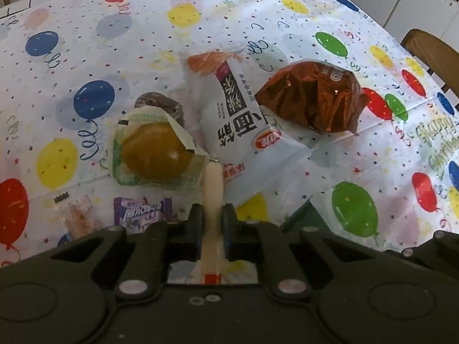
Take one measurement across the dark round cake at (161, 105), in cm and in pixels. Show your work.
Actual size ≈ 3.5 cm
Endpoints: (138, 96), (183, 114)
Size in the image = √((183 - 138)² + (114 - 96)²) = 48 px
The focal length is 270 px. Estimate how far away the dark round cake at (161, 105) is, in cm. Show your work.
Distance from the camera = focal length · actual size / size in the image = 270 · 3.5 / 48 = 19.7 cm
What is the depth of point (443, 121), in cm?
27.7
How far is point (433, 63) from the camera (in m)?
0.419
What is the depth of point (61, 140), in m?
0.191
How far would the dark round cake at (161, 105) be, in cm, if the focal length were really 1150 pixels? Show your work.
Distance from the camera = focal length · actual size / size in the image = 1150 · 3.5 / 48 = 83.9 cm
